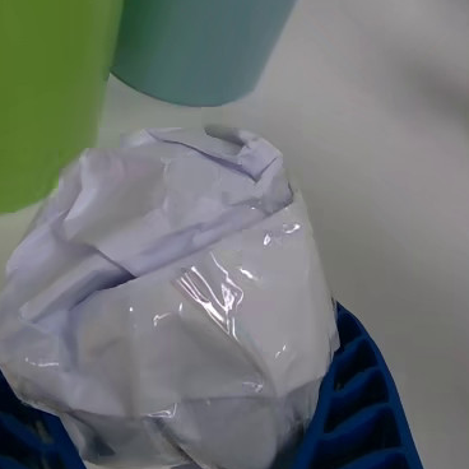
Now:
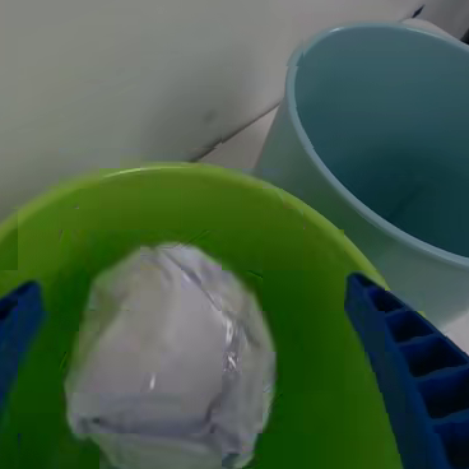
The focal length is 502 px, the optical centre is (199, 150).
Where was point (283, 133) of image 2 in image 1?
out of view
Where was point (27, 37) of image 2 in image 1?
out of view
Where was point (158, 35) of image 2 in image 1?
out of view
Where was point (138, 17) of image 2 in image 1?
out of view
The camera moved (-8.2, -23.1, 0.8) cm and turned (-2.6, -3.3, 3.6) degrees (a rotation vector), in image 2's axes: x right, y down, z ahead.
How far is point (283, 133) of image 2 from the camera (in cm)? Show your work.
In image 1: out of view, so can't triangulate
Depth ≈ 24.6 cm
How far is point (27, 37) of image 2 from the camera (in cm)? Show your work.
In image 1: out of view, so can't triangulate
Depth ≈ 25.8 cm
